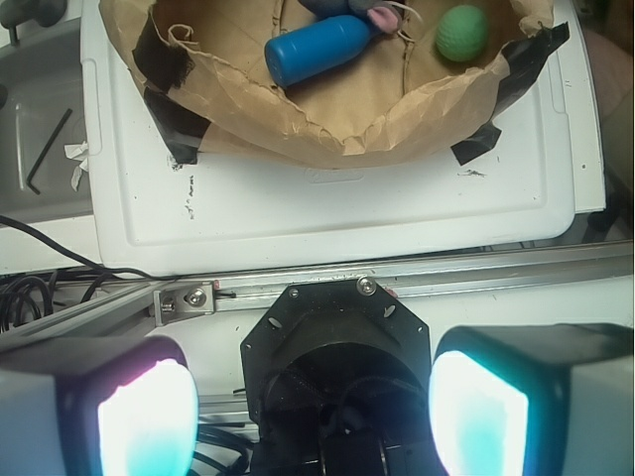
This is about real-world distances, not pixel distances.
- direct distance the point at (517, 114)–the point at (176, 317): 37.8 cm
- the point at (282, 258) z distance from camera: 30.0 cm
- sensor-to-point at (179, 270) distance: 30.1 cm
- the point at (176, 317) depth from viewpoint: 29.4 cm
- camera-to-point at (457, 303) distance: 29.8 cm
